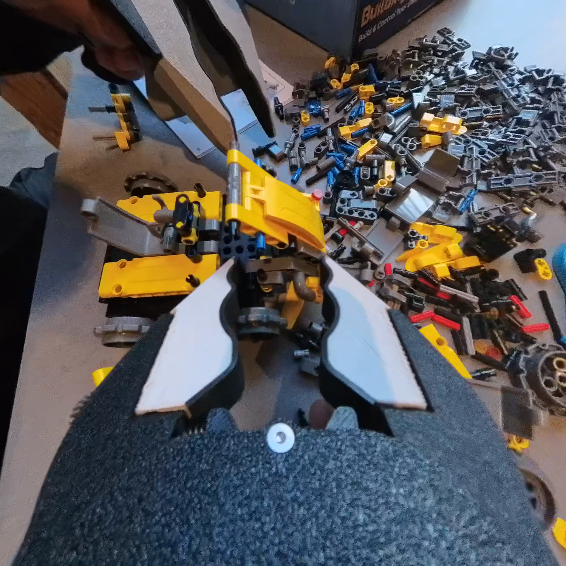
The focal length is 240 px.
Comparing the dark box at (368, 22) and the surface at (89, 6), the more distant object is the dark box at (368, 22).
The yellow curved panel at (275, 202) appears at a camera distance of 11.9 cm.
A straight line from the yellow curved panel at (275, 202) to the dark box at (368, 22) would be 24.9 cm long.
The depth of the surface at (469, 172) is 18.6 cm.
